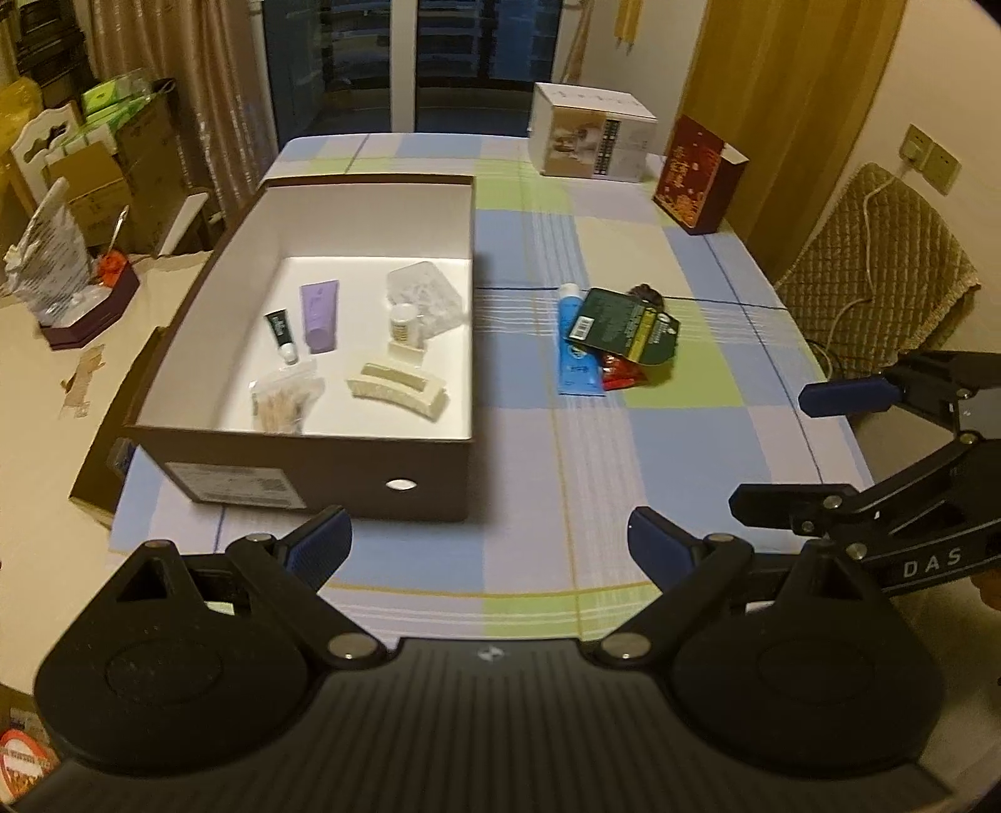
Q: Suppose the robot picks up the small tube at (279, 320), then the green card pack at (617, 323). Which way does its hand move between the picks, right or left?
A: right
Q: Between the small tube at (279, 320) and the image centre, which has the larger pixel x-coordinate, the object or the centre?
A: the centre
